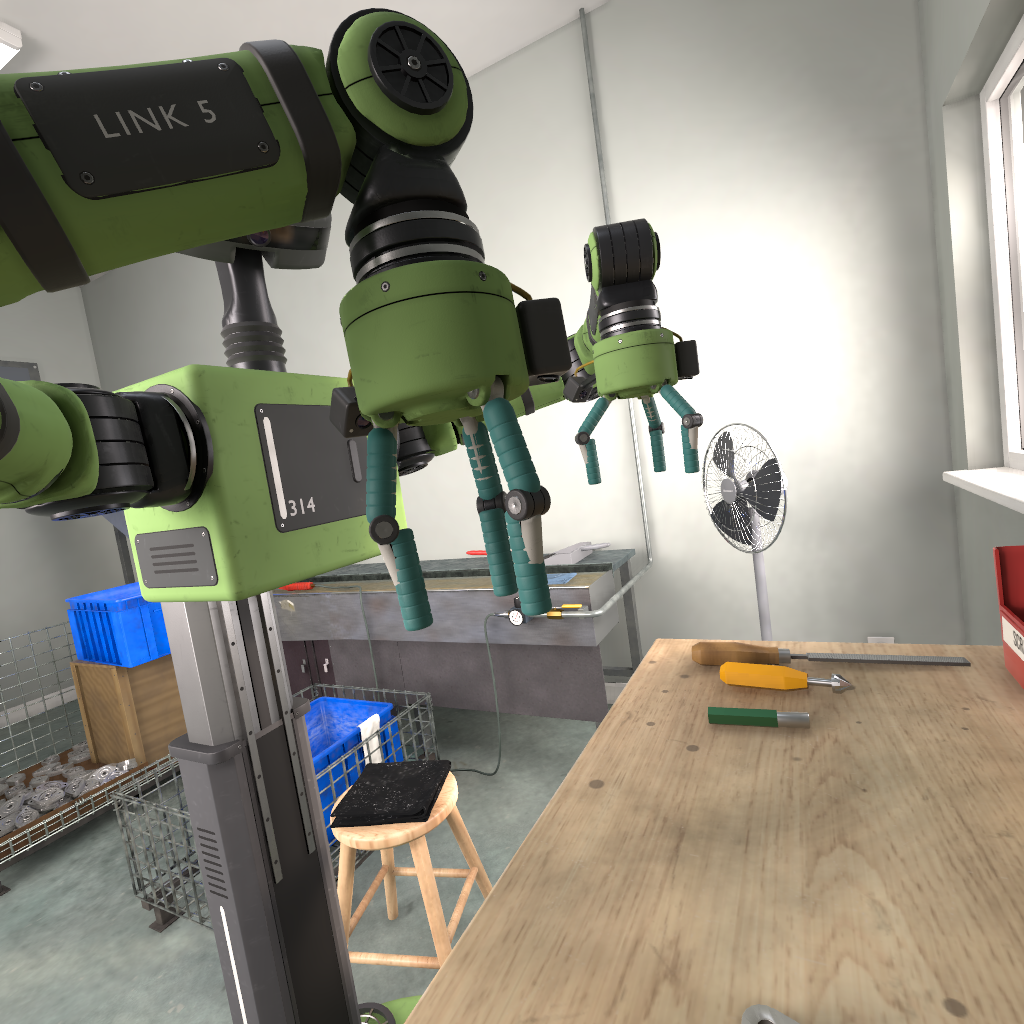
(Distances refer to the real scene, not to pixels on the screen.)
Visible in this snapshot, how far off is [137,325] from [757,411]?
13.178 ft

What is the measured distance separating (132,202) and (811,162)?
238.7 cm

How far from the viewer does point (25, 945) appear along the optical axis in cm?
160.5

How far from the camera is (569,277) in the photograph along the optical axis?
239.5cm

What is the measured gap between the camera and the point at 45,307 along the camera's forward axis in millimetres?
3866

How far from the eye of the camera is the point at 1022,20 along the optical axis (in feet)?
4.174

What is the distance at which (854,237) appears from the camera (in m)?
1.918

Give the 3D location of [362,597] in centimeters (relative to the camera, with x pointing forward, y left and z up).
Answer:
(228.5, 61.7, -35.3)

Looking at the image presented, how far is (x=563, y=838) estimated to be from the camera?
1.329 ft

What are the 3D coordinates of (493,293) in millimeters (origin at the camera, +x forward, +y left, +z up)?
(242, 8, 95)

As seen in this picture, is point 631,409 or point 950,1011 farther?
point 631,409

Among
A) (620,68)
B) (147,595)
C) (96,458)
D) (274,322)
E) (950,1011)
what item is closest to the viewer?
(950,1011)

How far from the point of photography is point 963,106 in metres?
1.596

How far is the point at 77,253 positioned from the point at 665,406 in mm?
2262

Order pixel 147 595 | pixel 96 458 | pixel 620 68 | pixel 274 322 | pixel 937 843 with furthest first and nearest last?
pixel 620 68, pixel 274 322, pixel 147 595, pixel 96 458, pixel 937 843

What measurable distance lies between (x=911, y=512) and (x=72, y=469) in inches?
91.70

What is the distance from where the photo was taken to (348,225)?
0.253 meters

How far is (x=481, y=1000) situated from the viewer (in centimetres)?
29.1

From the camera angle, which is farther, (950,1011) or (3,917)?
(3,917)

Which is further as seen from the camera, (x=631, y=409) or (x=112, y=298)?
(x=112, y=298)

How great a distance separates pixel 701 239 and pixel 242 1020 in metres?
2.479

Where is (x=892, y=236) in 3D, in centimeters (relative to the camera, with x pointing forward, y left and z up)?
(187.0, -128.5, 93.1)

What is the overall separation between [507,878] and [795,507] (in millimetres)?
2079
